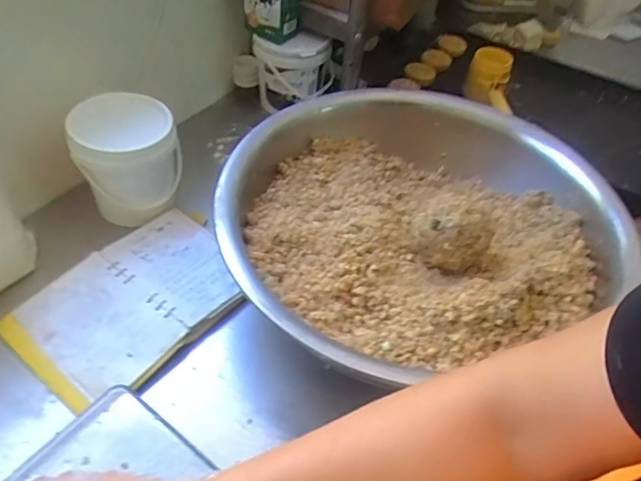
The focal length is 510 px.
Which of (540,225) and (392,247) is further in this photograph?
(540,225)

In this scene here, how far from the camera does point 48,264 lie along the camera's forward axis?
787 millimetres

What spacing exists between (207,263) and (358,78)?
0.597 m

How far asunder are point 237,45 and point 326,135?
309mm

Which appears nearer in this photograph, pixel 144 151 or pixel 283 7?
pixel 144 151

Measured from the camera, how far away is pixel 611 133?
1.139 m

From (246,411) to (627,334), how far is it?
19.51 inches

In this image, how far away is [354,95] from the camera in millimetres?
861

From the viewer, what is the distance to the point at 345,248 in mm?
664

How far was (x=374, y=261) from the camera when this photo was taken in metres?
0.660

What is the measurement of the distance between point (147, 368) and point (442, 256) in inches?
16.35

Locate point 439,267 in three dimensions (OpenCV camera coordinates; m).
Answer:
(0.155, 0.035, 0.658)

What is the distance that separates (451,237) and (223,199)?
302mm

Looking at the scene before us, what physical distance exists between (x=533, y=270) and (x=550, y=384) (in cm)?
36.6

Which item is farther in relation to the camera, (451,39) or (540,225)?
(451,39)

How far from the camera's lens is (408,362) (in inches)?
22.35

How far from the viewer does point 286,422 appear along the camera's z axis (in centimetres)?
64.0

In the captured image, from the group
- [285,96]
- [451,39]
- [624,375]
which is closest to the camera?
[624,375]

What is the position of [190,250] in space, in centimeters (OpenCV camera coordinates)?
(-20.5, 1.6, 80.2)

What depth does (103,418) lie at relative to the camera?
20.08 inches

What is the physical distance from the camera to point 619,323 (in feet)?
0.900

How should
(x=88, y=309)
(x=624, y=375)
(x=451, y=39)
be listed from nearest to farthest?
1. (x=624, y=375)
2. (x=88, y=309)
3. (x=451, y=39)

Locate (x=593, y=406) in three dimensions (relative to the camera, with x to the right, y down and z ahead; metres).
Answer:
(0.160, 0.097, 0.297)
